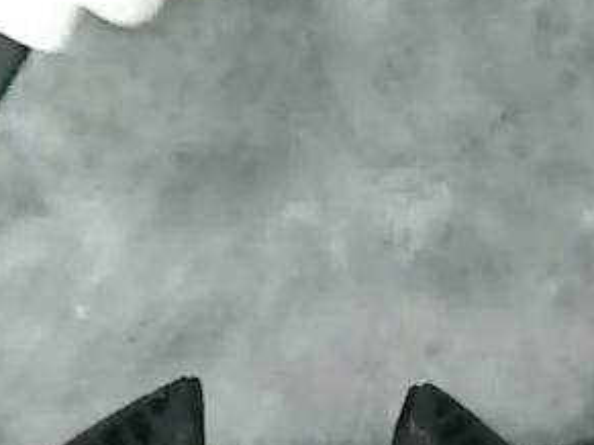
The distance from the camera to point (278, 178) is 13.5 cm.
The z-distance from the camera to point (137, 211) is 13.7 cm.
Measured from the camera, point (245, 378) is 14.8 cm away.
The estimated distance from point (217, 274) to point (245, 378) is 1.9 cm.
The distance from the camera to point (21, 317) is 14.4 cm.
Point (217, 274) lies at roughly 14.1 cm from the camera.
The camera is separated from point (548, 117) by 13.1 cm.
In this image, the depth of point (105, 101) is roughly 13.1 cm.
